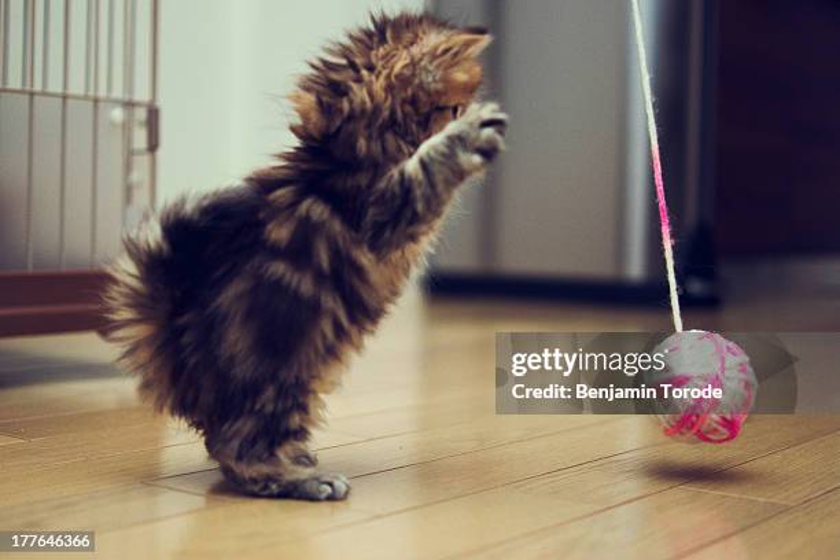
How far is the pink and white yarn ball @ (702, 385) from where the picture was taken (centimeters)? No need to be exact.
76 cm
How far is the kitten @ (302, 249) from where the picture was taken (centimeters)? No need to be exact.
71 cm
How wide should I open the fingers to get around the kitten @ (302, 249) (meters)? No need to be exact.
0.10 m
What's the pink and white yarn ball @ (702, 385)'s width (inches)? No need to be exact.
2 in
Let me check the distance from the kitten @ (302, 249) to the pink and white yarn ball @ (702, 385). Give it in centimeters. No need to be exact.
19 cm
